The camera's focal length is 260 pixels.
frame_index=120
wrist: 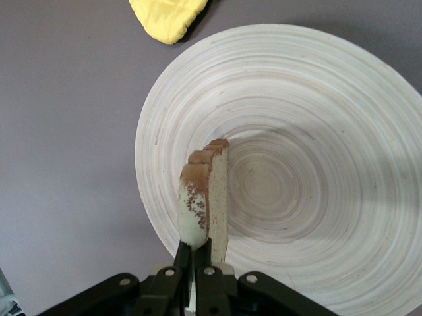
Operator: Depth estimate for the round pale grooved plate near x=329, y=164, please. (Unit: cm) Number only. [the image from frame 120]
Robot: 21.8
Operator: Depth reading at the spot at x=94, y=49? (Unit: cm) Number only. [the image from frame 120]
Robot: 34.8
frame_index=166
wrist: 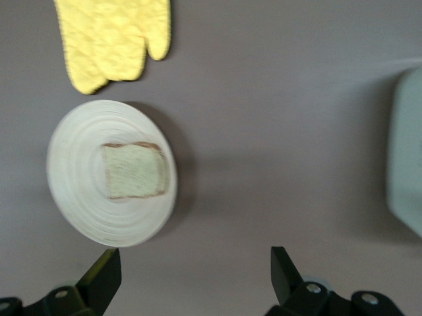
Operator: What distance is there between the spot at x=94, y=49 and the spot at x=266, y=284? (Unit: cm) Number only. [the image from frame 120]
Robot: 36.7
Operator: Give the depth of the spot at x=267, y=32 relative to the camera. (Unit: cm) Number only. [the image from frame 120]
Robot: 19.0
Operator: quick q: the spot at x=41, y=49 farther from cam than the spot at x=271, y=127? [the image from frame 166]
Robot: Yep.
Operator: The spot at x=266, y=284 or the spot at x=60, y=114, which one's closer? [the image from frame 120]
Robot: spot at x=266, y=284
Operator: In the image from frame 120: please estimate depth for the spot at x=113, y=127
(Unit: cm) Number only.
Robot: 37.8
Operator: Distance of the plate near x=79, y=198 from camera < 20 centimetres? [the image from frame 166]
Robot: Nope.
